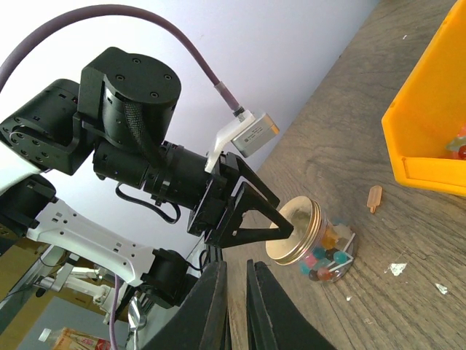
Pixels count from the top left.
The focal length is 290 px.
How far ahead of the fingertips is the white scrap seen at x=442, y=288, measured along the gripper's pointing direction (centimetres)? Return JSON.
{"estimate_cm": 9.2}

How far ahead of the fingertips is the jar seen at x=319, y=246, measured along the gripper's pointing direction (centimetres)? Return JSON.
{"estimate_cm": 17.6}

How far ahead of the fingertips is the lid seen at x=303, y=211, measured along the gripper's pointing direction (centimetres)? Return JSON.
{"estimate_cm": 20.1}

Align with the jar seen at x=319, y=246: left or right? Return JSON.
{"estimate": "right"}

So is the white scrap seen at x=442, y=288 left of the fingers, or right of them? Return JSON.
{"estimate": "right"}

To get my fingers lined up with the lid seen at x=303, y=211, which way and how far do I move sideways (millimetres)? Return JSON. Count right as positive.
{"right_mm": 76}

